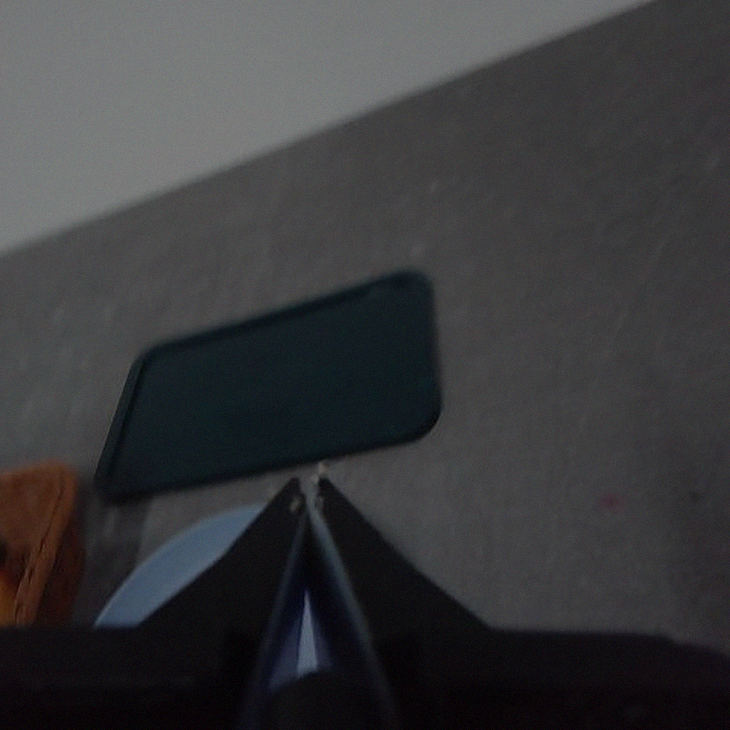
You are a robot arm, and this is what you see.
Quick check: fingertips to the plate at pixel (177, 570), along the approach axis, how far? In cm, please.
Approx. 23cm.

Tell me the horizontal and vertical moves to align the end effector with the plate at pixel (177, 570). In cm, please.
Left by 8cm, then down by 19cm.

